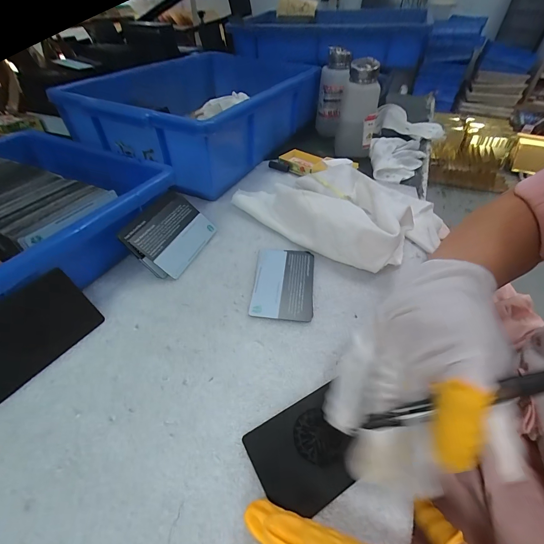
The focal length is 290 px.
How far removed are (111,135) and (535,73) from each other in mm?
2775

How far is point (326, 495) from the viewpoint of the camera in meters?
0.164

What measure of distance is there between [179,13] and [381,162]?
1.513 m

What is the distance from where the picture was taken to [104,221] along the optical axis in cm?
24.9

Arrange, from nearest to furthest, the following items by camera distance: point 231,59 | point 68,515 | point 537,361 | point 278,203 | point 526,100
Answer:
point 68,515 < point 537,361 < point 278,203 < point 231,59 < point 526,100

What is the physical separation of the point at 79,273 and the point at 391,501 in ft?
0.931

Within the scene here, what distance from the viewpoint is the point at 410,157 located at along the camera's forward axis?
45.8 cm

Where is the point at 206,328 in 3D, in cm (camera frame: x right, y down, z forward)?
(-5.4, 4.6, 23.7)

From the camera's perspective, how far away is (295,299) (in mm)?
258

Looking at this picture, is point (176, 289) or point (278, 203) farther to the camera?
point (278, 203)

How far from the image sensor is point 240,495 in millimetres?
162

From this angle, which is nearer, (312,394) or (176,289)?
(312,394)

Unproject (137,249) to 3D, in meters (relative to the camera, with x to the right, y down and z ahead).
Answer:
(-0.121, -0.020, 0.262)

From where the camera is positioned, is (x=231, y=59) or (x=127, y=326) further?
(x=231, y=59)

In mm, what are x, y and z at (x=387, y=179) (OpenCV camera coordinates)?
(164, -132, 413)

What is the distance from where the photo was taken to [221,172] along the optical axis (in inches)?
14.92

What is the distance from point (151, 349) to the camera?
22.2cm

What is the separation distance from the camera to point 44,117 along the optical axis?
0.448 m

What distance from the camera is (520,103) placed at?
2013 millimetres

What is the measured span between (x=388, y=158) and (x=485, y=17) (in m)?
2.434

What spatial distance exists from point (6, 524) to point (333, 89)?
1.931 ft

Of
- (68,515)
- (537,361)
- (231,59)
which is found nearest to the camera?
(68,515)

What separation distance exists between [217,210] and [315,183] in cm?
12.4
